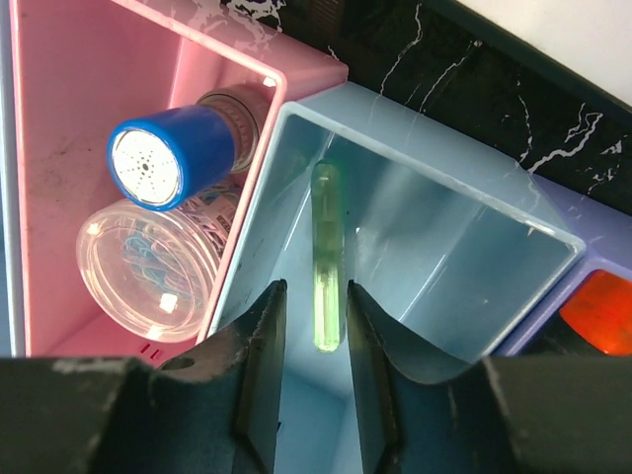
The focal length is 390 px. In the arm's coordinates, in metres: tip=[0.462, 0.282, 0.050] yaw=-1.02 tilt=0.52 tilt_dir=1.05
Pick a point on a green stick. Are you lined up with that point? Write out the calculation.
Green stick: pixel (326, 227)
Where the gripper would land: (324, 274)
Offset right in the picture ~ 0.000 m
Offset up in the picture ~ 0.019 m
Picture right, in the arm's axes = (cos(yaw), sin(yaw)) = (cos(-1.02), sin(-1.02)) = (0.523, -0.852)
Picture up, in the arm's axes = (-sin(yaw), cos(yaw)) = (0.852, 0.523)
Move = offset right * picture right + offset up * picture up = 0.000 * (0.523, -0.852) + 0.019 * (0.852, 0.523) = (0.016, 0.010) m
Target = tip + move = (0.462, 0.282) + (0.016, 0.010) = (0.478, 0.292) m
Distance to move = sqrt(0.016**2 + 0.010**2) = 0.019 m
Lined up (within 0.02 m)? 0.019 < 0.02, so yes
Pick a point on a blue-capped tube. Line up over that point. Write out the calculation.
Blue-capped tube: pixel (163, 158)
Where the gripper would land: (324, 274)
Offset right in the picture ~ -0.034 m
Offset up in the picture ~ 0.056 m
Picture right, in the arm's axes = (cos(yaw), sin(yaw)) = (cos(-1.02), sin(-1.02)) = (0.523, -0.852)
Picture up, in the arm's axes = (-sin(yaw), cos(yaw)) = (0.852, 0.523)
Move = offset right * picture right + offset up * picture up = -0.034 * (0.523, -0.852) + 0.056 * (0.852, 0.523) = (0.030, 0.058) m
Target = tip + move = (0.462, 0.282) + (0.030, 0.058) = (0.492, 0.340) m
Distance to move = sqrt(0.030**2 + 0.058**2) = 0.065 m
Lined up already (within 0.02 m)? 0.065 >= 0.02, so no
